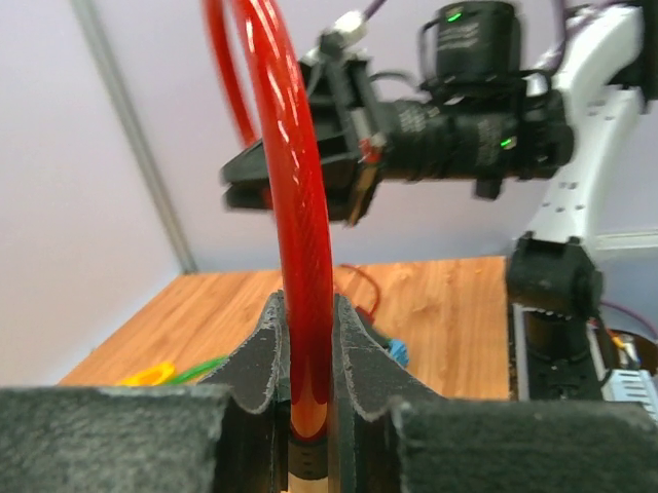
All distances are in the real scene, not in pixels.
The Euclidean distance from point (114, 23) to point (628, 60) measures 85.6 cm.
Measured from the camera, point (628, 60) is 45.9 cm away.
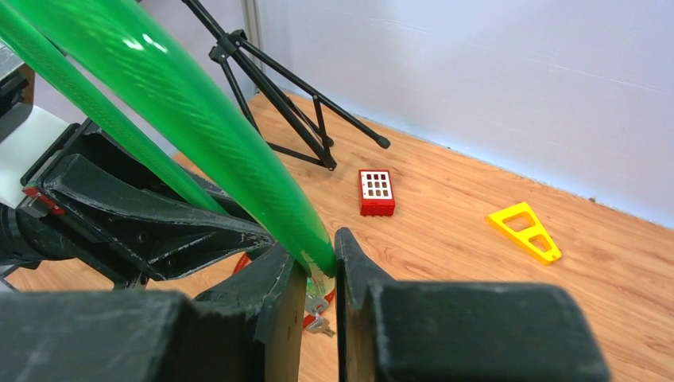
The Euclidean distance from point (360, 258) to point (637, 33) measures 68.8 cm.
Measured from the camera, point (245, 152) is 6.8 cm away.
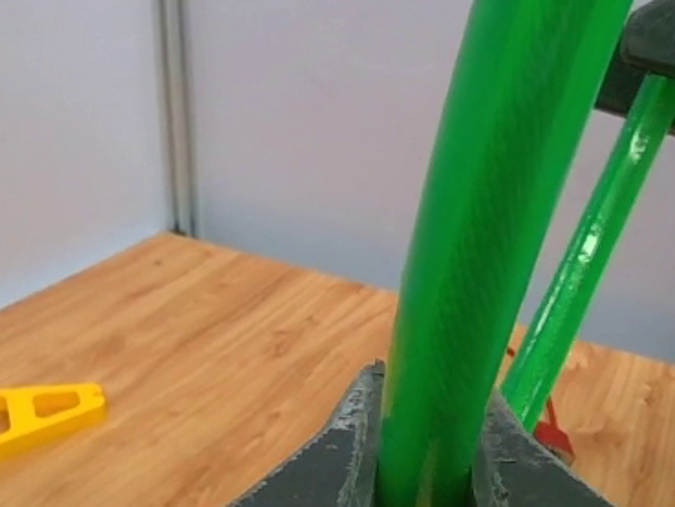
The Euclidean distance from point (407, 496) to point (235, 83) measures 90.3 cm.
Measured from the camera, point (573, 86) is 7.9 cm away.
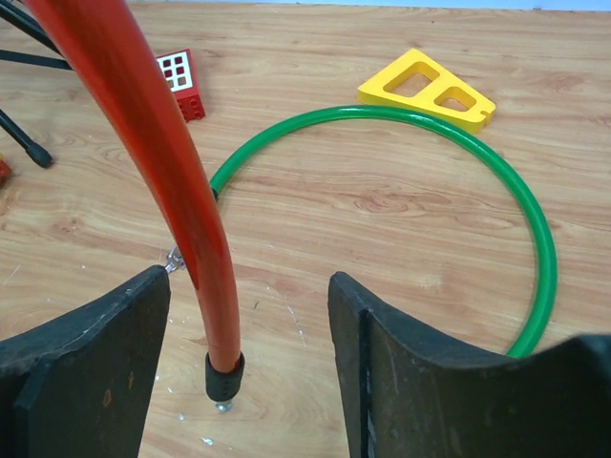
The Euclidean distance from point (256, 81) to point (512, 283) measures 34.9 cm.
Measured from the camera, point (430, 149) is 40.9 cm away.
